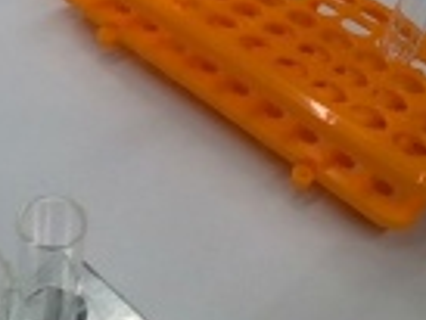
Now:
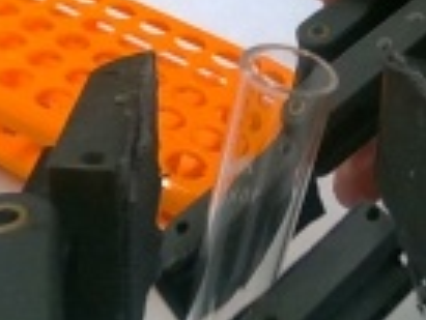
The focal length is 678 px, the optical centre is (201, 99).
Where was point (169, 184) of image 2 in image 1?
[397, 158]
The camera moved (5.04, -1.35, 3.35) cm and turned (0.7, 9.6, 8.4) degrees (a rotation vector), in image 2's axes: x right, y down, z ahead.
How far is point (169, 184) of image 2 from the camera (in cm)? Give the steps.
In image 1: (397, 158)
Lens distortion: small
Corrected for the turn = (397, 158) rotated by (-0.7, -9.6, -8.4) degrees = (286, 144)
Disparity in x = 286 - 169 = 117 px
Pixels from centre = 286 - 201 = 85 px
Depth = (focal length · move right - pixels from centre · move ahead) / disparity = (678 · 5.04 - 85 · 3.35) / 117 = (3417.12 - 284.75) / 117 = 3132.37 / 117 = 26.8 cm
